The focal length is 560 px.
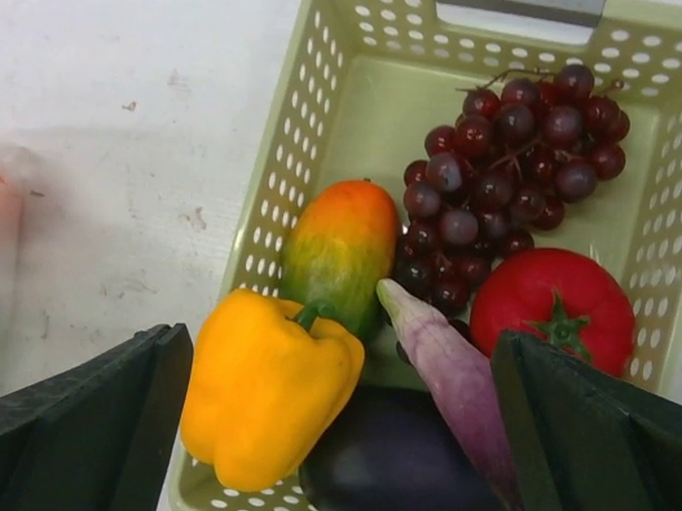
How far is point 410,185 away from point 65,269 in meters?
0.250

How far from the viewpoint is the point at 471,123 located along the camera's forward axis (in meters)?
0.280

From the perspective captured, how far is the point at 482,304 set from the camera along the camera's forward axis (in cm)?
28.2

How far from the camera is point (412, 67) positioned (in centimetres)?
35.0

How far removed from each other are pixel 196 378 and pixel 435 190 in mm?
150

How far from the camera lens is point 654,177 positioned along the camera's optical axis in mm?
308

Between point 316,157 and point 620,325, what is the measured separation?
0.194m

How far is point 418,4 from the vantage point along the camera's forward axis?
0.944 ft

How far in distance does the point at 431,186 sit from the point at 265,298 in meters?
0.107

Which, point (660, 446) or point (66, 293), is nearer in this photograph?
point (660, 446)

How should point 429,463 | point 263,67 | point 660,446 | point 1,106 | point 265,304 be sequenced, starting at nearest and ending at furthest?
point 660,446
point 265,304
point 429,463
point 263,67
point 1,106

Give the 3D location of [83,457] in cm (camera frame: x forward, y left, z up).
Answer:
(9.1, 4.2, -3.3)

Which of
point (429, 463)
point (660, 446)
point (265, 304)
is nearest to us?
point (660, 446)

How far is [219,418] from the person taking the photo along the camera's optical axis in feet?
0.776

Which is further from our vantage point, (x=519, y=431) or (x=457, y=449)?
(x=457, y=449)

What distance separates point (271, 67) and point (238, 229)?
0.494 ft

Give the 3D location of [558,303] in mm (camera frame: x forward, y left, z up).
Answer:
(258, -101, -22)

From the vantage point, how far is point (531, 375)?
0.388 feet

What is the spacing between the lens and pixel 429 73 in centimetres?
35.0

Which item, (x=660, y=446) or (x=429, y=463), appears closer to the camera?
(x=660, y=446)

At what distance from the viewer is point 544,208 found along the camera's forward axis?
0.296 meters

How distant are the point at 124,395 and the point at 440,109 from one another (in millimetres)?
286

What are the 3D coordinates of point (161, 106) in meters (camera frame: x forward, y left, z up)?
(0.391, 0.124, 0.103)
